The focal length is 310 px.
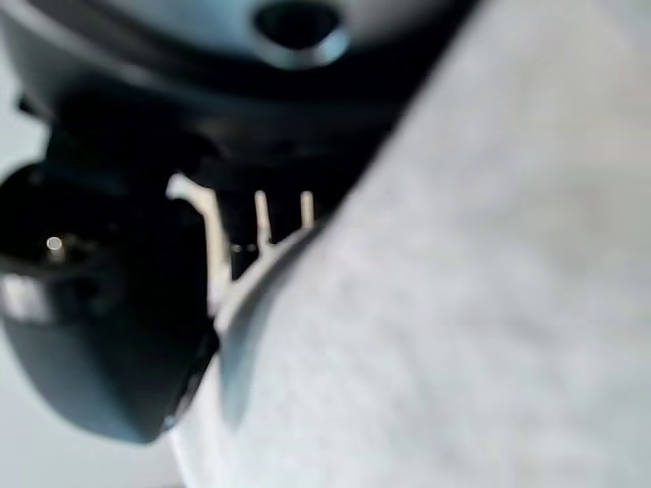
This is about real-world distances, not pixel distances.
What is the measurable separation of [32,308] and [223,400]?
0.051m

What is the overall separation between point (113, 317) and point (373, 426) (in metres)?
0.057

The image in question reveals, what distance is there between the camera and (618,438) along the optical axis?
38 millimetres

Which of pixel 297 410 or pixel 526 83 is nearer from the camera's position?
pixel 526 83

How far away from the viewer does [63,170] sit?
2.36 inches

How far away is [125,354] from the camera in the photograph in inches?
2.76

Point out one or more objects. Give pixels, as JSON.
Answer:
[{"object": "cushion", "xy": [487, 306]}]

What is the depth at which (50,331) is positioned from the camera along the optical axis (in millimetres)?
60

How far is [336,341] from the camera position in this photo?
58mm

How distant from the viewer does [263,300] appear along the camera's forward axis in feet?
0.257

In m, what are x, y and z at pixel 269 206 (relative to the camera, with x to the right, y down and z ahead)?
(-0.019, -0.017, 0.107)

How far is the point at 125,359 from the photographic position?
0.071m

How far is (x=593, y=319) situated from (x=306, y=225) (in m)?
0.083

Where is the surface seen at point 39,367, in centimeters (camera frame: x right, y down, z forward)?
(-6.3, 2.5, 6.7)

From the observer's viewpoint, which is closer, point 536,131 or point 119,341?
point 536,131

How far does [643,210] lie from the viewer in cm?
3.9

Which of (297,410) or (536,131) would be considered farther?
(297,410)

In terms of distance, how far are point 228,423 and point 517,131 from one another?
9.5cm
